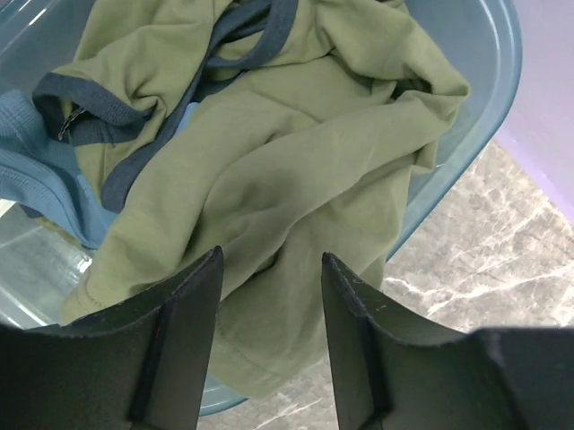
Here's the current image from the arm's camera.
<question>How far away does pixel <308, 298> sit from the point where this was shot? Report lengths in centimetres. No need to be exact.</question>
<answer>18 cm.</answer>
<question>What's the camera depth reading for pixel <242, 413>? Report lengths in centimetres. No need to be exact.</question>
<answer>30 cm.</answer>
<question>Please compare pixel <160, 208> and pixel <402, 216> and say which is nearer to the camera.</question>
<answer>Pixel <160, 208>.</answer>
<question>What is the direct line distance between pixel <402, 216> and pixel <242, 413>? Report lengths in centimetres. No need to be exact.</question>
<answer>22 cm.</answer>
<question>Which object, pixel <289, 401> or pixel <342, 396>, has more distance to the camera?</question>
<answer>Pixel <289, 401>.</answer>
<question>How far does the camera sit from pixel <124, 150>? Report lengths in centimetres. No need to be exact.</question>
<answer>23 cm.</answer>
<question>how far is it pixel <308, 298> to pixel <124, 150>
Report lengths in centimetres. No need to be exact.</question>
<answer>15 cm.</answer>
